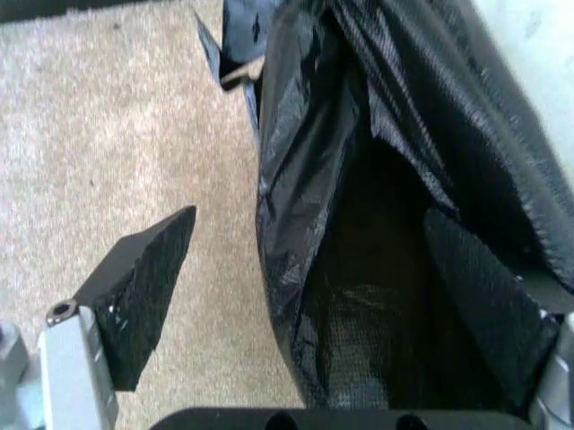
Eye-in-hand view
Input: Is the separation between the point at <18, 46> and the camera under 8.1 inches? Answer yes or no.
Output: no
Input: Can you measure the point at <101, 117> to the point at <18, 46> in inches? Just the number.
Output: 7.0
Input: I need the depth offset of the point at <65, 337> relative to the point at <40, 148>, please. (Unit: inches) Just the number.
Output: -14.1
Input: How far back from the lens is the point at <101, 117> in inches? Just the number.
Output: 17.1
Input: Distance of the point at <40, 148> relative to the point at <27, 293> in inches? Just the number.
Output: 6.3
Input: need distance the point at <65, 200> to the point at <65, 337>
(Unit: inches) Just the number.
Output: 16.9
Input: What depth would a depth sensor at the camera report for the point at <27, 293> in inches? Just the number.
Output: 14.7
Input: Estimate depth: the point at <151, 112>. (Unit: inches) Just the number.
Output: 17.2
